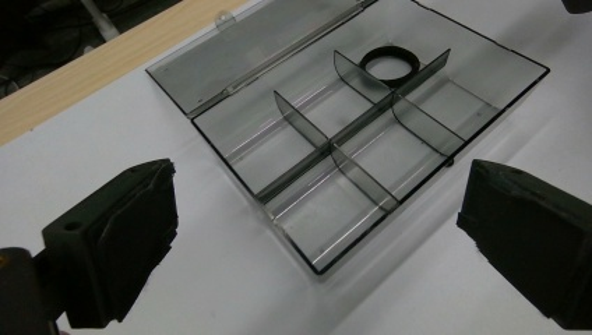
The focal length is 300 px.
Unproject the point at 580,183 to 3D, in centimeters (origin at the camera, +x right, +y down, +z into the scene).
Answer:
(17.9, 1.0, 18.9)

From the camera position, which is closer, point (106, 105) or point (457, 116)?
point (457, 116)

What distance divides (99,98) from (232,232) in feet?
0.615

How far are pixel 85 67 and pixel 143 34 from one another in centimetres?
7.2

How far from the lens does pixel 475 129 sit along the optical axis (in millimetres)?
214

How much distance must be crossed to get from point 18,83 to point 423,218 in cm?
171.4

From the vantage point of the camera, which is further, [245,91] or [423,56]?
[423,56]

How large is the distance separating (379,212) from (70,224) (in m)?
0.166

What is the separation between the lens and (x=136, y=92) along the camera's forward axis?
0.890 feet

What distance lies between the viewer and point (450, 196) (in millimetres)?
194

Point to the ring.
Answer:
(391,66)

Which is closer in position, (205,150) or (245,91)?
(245,91)

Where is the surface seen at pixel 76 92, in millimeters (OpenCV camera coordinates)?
(-226, -77, 310)

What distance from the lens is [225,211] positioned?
0.205m

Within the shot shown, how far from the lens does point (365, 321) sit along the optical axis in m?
0.164

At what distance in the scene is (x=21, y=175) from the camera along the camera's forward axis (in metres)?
0.238

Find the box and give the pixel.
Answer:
[300, 257]

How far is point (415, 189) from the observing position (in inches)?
5.93

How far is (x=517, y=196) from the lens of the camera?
73mm
